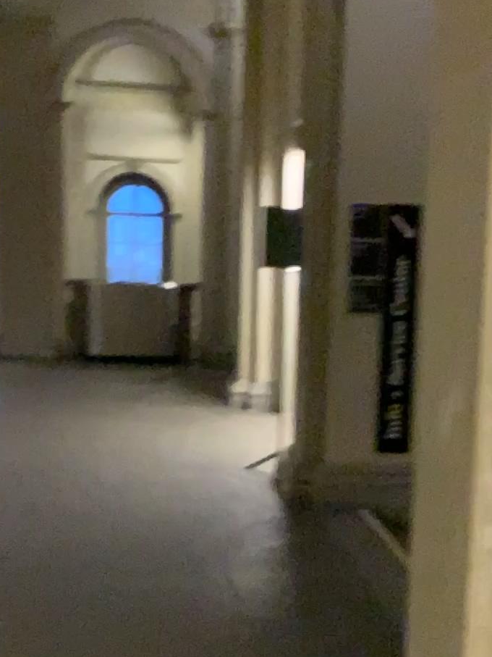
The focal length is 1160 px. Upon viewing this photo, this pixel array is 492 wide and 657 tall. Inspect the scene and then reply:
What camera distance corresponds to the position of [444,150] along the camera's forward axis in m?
3.17

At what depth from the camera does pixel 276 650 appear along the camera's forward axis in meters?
4.43

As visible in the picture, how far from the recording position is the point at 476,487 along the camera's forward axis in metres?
2.97

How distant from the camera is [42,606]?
191 inches

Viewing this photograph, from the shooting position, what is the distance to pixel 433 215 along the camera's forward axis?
323 centimetres

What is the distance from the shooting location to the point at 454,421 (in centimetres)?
311
